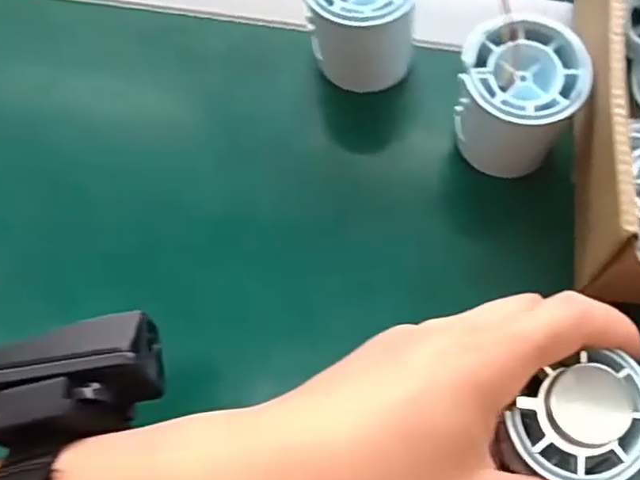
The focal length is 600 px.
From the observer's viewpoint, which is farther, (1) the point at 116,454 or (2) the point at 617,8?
(2) the point at 617,8

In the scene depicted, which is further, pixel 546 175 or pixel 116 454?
pixel 546 175

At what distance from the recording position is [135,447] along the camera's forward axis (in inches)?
7.41

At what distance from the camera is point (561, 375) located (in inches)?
8.12

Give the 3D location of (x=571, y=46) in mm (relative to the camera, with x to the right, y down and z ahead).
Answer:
(113, -86, 266)

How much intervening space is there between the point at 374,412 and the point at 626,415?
94mm

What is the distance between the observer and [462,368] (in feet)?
0.601

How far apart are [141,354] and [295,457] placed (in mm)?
78

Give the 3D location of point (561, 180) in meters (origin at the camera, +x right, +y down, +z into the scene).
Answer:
(0.123, -0.030, 0.293)

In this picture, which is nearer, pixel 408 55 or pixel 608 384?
pixel 608 384

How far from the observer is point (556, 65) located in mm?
265

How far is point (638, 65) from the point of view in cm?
29.7

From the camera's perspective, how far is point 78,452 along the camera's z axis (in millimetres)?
195

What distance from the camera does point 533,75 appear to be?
0.269m

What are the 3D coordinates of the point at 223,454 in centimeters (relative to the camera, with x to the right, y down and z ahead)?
(-2.9, 6.5, 18.0)

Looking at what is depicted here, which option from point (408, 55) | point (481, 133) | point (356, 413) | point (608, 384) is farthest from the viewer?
point (408, 55)

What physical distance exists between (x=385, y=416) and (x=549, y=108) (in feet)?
0.516

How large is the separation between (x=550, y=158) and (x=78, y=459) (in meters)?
0.244

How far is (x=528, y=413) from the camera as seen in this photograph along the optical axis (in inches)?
8.00

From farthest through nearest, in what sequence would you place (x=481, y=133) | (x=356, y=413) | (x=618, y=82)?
(x=481, y=133), (x=618, y=82), (x=356, y=413)

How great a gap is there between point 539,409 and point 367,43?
185mm

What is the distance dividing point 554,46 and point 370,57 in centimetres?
8.6

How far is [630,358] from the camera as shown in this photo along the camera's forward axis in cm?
20.8
